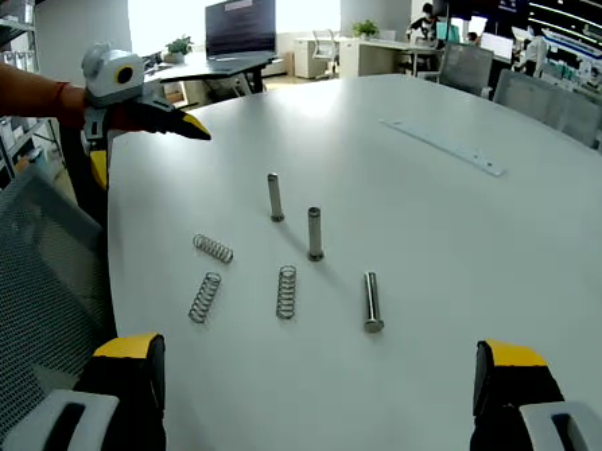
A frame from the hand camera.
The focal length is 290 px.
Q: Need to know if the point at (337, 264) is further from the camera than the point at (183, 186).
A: nope
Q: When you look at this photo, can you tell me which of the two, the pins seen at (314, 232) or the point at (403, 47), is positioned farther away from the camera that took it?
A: The point at (403, 47) lies farther out.
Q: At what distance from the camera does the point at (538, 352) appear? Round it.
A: I'd say 0.17 m.
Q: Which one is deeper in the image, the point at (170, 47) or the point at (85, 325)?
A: The farther one is the point at (170, 47).
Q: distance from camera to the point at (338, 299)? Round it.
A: 0.25 m.
